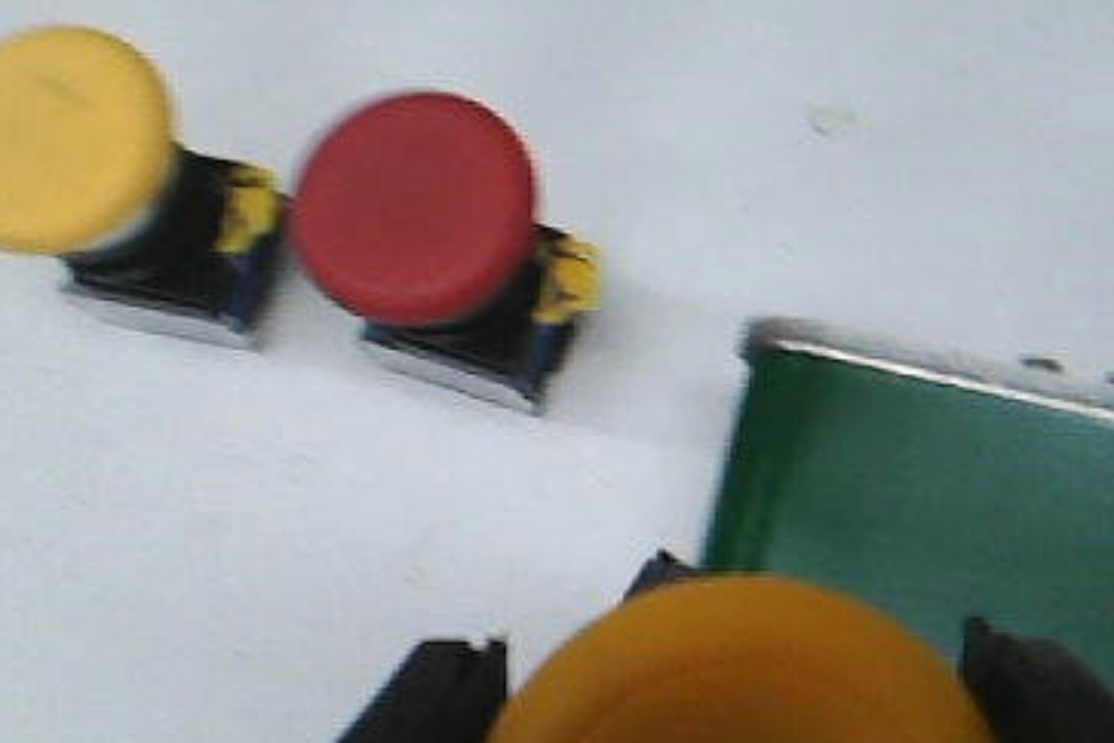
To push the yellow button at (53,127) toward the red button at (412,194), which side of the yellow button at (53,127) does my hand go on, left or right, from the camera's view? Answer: Left.
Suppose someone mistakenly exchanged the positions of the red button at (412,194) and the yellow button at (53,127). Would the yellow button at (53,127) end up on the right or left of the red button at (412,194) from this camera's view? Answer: Right.
